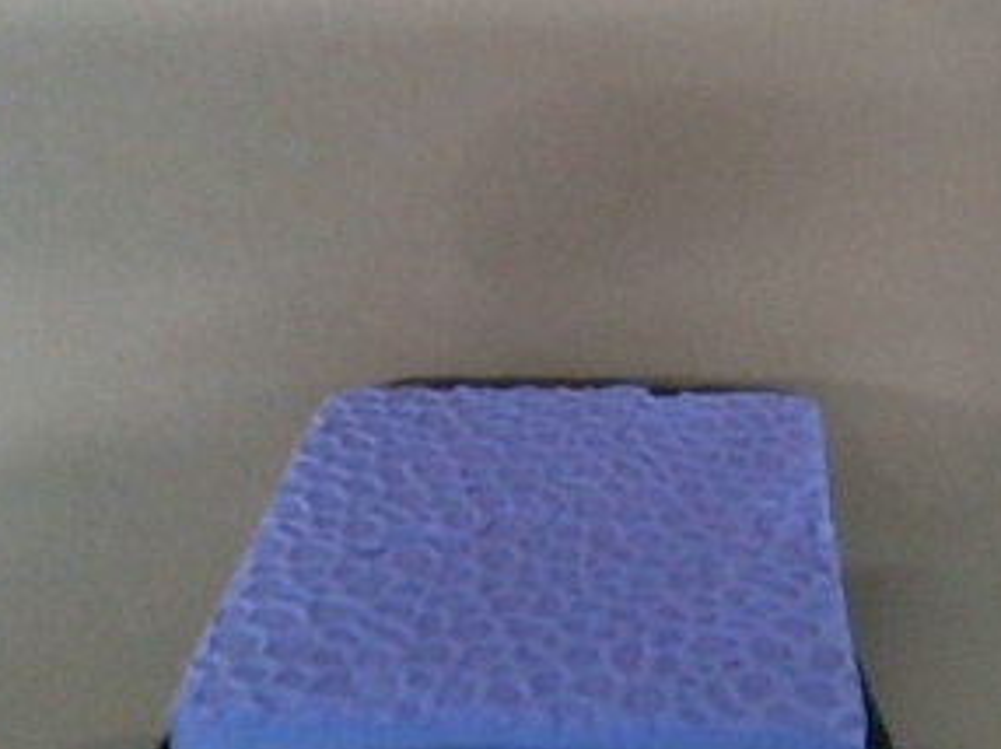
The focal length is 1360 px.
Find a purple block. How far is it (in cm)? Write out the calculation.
Location: (523, 722)
Endpoints: (176, 707), (862, 707)
Apparent size = 862 - 176 = 686 px
True size ≈ 5.5 cm
Distance from the camera = focal length · true size / apparent size = 1360 · 5.5 / 686 = 10.9 cm
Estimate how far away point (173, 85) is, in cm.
15.7
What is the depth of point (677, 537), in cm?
12.9
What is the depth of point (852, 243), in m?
0.160
